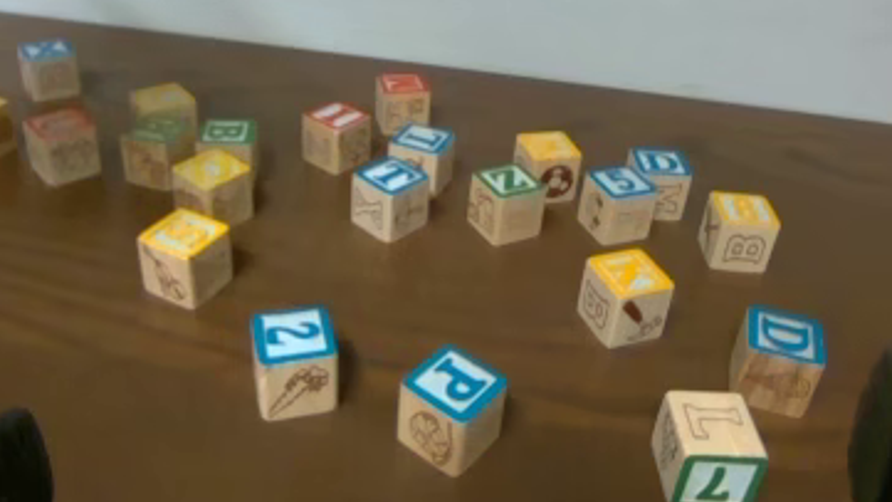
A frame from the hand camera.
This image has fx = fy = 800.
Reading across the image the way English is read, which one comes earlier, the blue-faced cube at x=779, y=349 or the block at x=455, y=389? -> the block
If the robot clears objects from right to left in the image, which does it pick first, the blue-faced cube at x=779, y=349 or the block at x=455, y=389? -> the blue-faced cube
